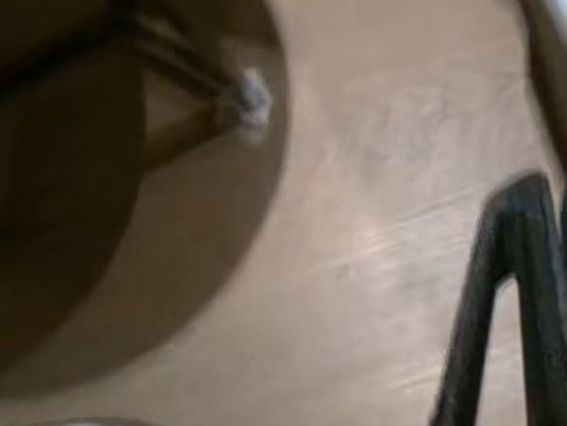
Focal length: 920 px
[request] Is the spot at 169,130 out past 2 metres from the camera? Yes or no?
[reply] No.
[request] Give me the range from the camera to the spot at 322,332. Use a full sentence.
[reply] The range from the camera to the spot at 322,332 is 0.764 metres.
[request] Estimate the distance between the camera and the spot at 266,282. Use a full sentence.
[reply] The spot at 266,282 is at a depth of 0.788 metres.
[request] In three-dimensional space, how far apart are the spot at 322,332 and the spot at 96,13? Use a full sentence.
[reply] The spot at 96,13 lies at a distance from the spot at 322,332 of about 0.370 metres.
[request] Camera-to-spot at 159,150 range? Use a full sentence.
[reply] Measured from the camera, the spot at 159,150 is 0.851 metres away.
[request] I want to know how far the spot at 147,215 is from the camera. Use a full sentence.
[reply] Along the camera's viewing axis, the spot at 147,215 is 0.836 metres out.
[request] Can you tell if the spot at 70,46 is more than 2 metres away from the camera? Yes or no?
[reply] No.
